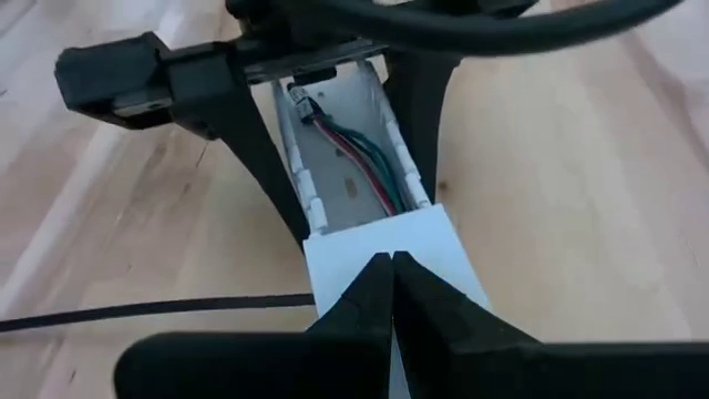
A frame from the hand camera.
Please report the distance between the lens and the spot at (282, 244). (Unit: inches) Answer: 7 in
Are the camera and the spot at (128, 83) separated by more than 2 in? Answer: Yes
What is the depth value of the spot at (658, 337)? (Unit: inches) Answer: 6 in
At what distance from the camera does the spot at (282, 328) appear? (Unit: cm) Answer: 16 cm
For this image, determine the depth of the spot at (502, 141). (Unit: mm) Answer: 212 mm
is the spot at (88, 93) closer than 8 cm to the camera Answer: No
